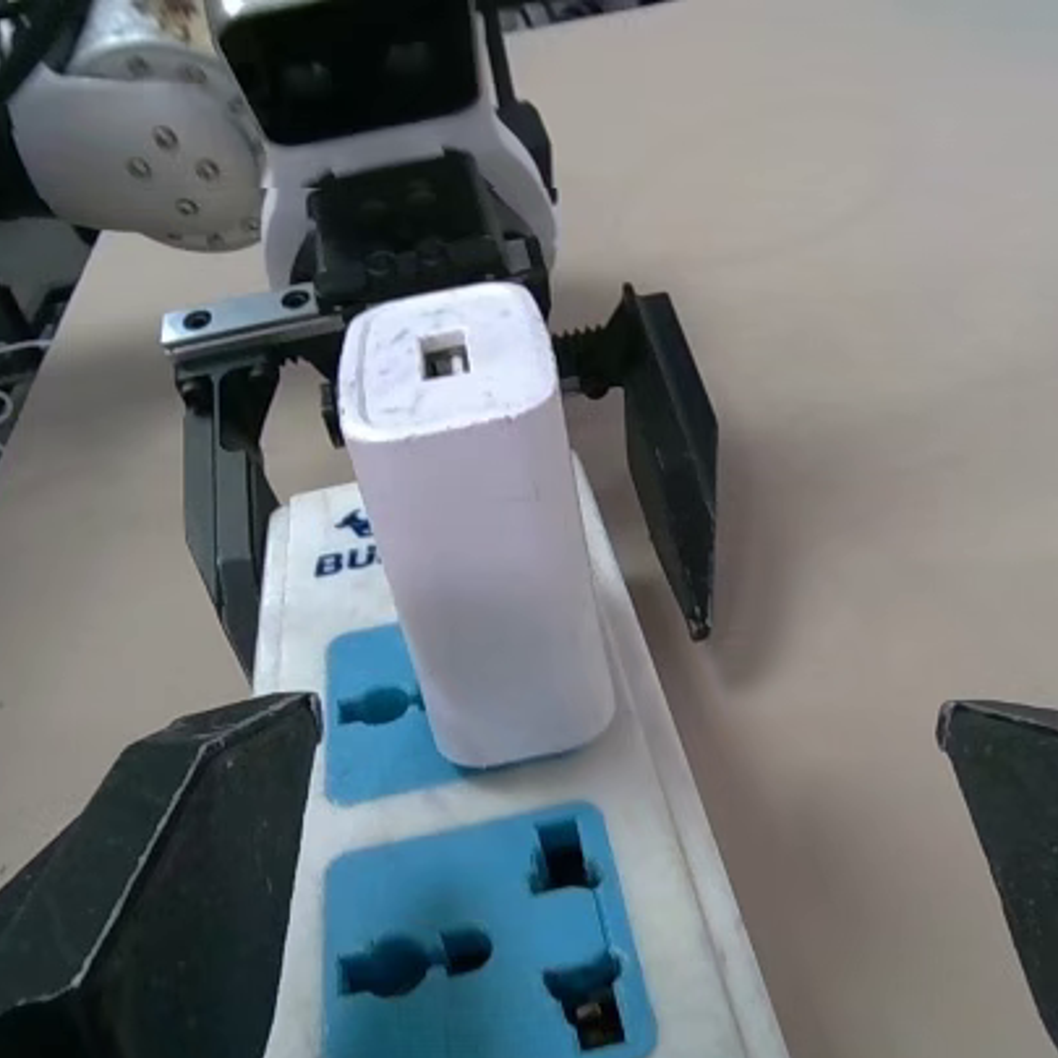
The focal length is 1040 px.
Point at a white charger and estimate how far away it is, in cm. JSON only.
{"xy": [453, 429], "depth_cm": 11.3}
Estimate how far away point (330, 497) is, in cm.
19.0
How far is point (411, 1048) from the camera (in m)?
0.11
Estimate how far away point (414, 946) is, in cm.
11.9
